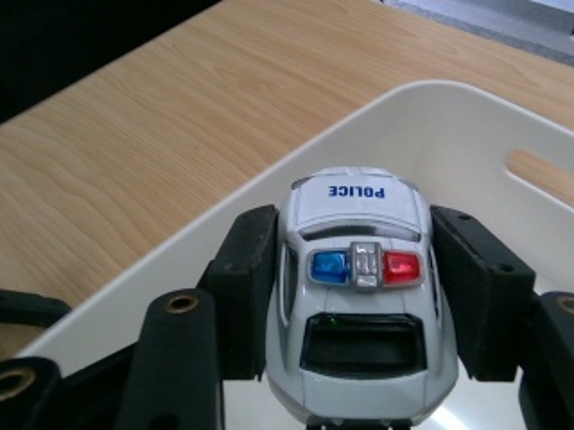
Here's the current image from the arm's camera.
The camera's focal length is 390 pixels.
(1) Compute the depth of pixel column 347, row 244 in camera coordinates. (Unit: mm) Digits only.
Solution: 79
(2) Distance from camera: which is greater, pixel column 504, row 212 or pixel column 24, row 183?
Solution: pixel column 24, row 183
(3) depth of pixel column 198, row 153
(Unit: mm) Digits only.
Solution: 339
(4) Can you tell me which is farther away, pixel column 271, row 92 or pixel column 397, row 361?
Solution: pixel column 271, row 92
(5) what depth is pixel column 487, row 278 at
(Unit: mm) Digits only.
Solution: 68
